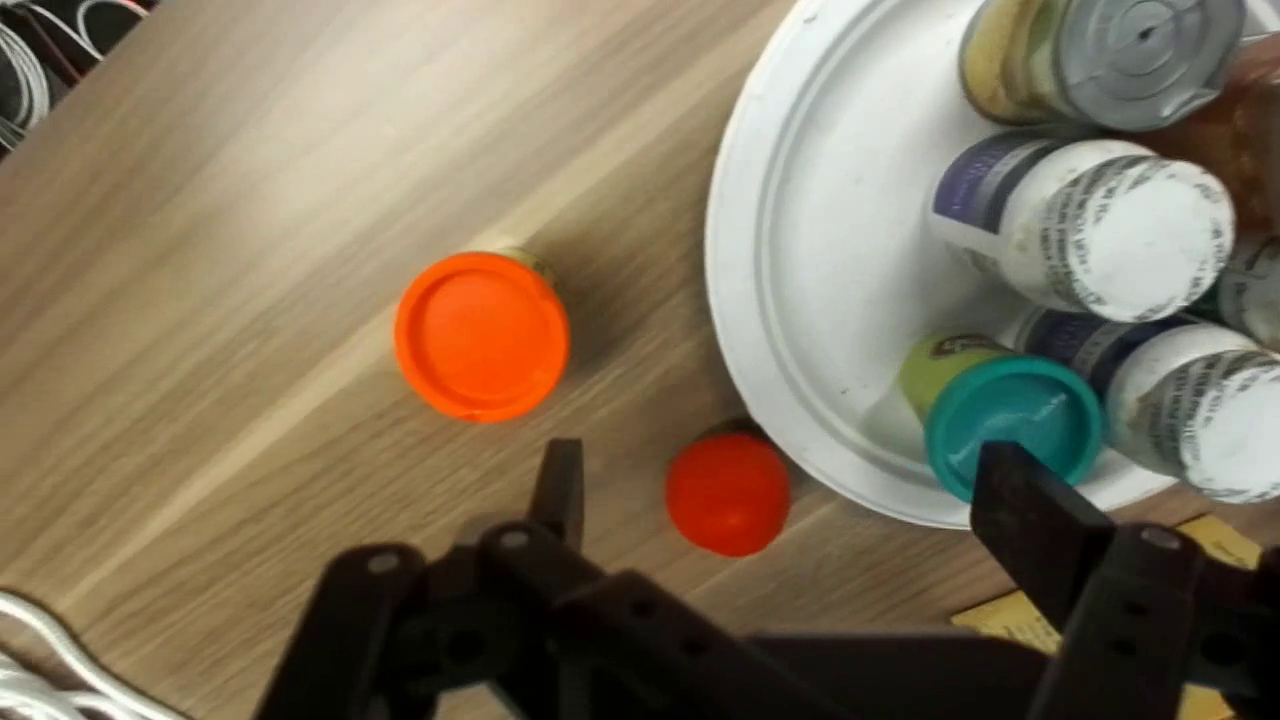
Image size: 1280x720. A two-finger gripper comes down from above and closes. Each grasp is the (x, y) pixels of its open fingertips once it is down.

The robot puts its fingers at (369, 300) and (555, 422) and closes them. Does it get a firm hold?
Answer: Yes

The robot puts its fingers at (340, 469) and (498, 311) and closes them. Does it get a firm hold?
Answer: No

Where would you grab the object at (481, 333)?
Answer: [[405, 247], [587, 380]]

